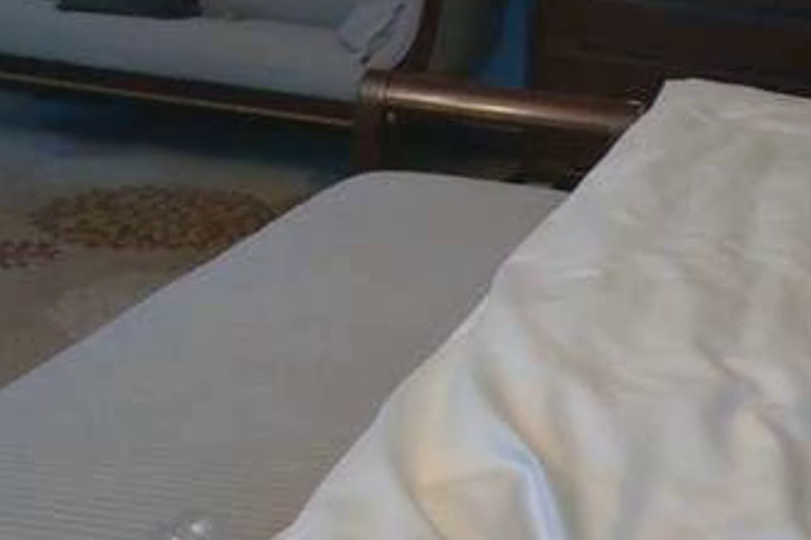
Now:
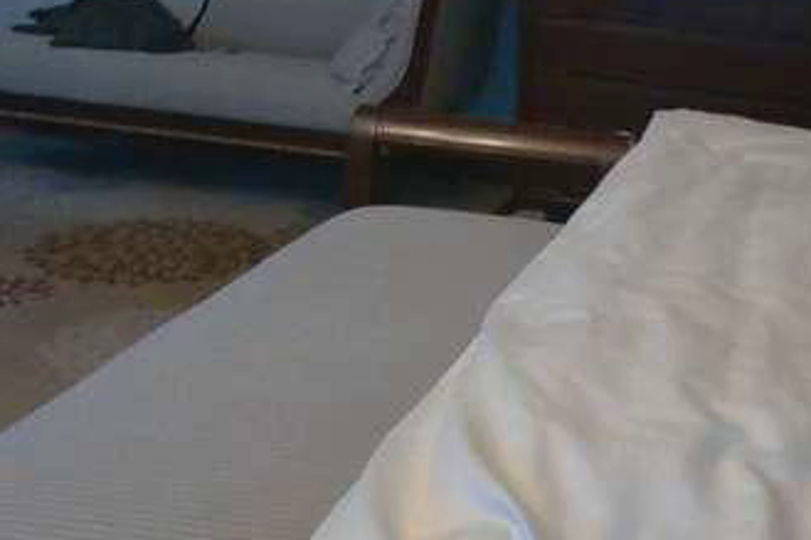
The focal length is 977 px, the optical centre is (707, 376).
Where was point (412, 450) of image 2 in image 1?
[424, 399]
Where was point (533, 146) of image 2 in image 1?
[543, 113]
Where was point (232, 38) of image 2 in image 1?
[240, 4]
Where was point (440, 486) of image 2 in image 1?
[452, 433]
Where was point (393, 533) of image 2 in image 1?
[406, 476]
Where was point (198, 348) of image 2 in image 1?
[206, 306]
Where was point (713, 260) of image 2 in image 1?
[725, 223]
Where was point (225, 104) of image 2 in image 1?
[232, 71]
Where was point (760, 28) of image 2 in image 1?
[771, 2]
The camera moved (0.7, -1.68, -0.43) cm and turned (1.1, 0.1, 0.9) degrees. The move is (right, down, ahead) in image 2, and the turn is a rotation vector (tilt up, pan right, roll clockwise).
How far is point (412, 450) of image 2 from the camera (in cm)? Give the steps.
Same point in image 1: (424, 399)
Lens distortion: small
Without the rotation = (424, 399) rotated by (-1.1, -0.1, -0.9) degrees = (423, 422)
Disparity in y = 422 − 450 = -28 px
Pixels from centre = 422 − 376 = 46 px
Depth = (focal length × move down − pixels from centre × move ahead) ÷ disparity = (977 × (-1.68) − 46 × (-0.43)) ÷ (-28) = (-1641.36 − (-19.78)) ÷ (-28) = -1621.58 ÷ (-28) = 57.9 cm
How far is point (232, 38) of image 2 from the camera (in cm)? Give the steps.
Same point in image 1: (240, 4)
Lens distortion: small
Without the rotation = (240, 4) rotated by (-1.1, -0.1, -0.9) degrees = (236, 32)
Disparity in y = 32 − 38 = -6 px, too small to triangulate
Depth ≈ 336.0 cm
